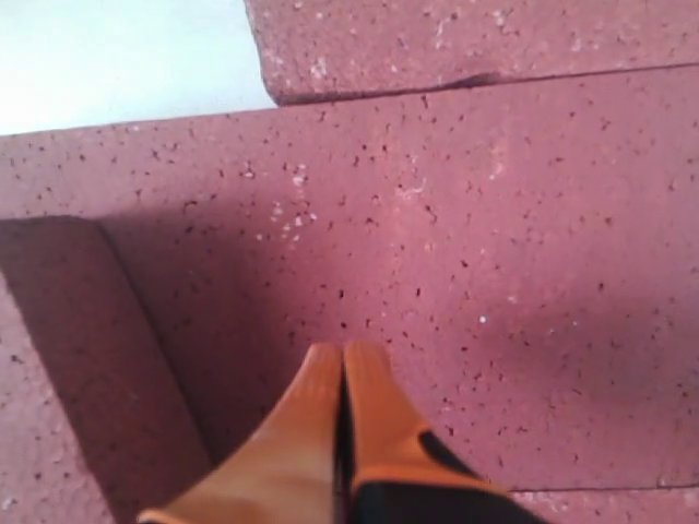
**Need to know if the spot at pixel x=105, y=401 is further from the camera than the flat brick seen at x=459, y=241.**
nope

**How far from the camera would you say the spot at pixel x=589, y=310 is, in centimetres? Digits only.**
15.6

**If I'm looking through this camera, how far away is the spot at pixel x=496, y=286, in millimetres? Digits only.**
159

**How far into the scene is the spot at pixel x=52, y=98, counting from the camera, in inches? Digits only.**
8.6

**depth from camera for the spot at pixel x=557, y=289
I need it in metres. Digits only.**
0.157

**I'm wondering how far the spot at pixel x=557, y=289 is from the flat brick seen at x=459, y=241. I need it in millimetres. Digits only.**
31

